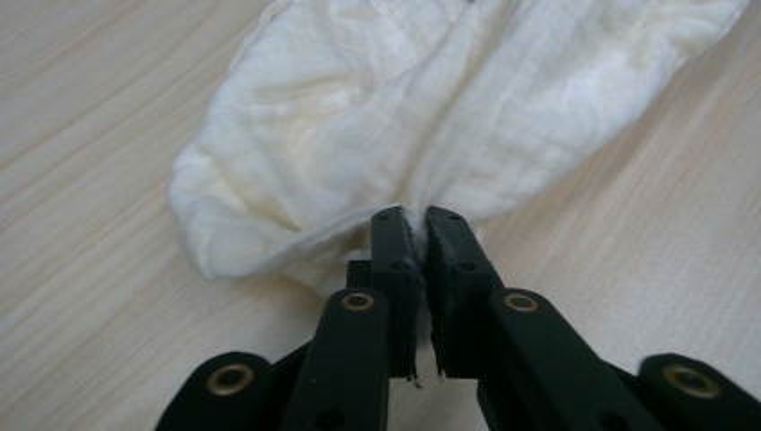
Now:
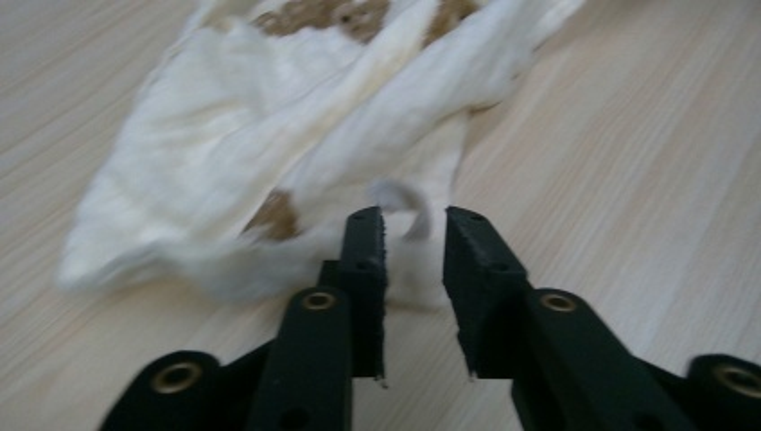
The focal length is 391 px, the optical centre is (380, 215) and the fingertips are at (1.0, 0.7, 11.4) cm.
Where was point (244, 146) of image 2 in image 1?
[356, 129]
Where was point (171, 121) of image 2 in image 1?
[279, 95]
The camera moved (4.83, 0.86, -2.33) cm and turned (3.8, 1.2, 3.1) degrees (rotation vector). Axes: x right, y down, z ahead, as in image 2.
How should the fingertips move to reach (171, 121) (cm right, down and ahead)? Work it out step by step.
Same point in image 1: (279, 95)
Lens distortion: small
With the camera's turn undone = (279, 95) rotated by (-3.8, -1.2, -3.1) degrees = (266, 128)
Parallax in x = 266 - 171 = 95 px
Pixels from centre = 266 - 380 = -114 px
Depth = (focal length * move right - pixels from centre * move ahead) / parallax = (391 * 4.83 - (-114) * (-2.33)) / 95 = (1888.53 - 265.62) / 95 = 1622.91 / 95 = 17.1 cm
Right of the camera = (x - centre x) * depth / focal length = (171 - 380) * 17.1 / 391 = -9.1 cm
Down from the camera = (y - centre y) * depth / focal length = (121 - 215) * 17.1 / 391 = -4.1 cm
From the fingertips = (right, down, depth) - fingertips = (-9.1, -4.1, 17.1) - (1.0, 0.7, 11.4) = (-10.1, -4.8, 5.7) cm
Between the fingers? no
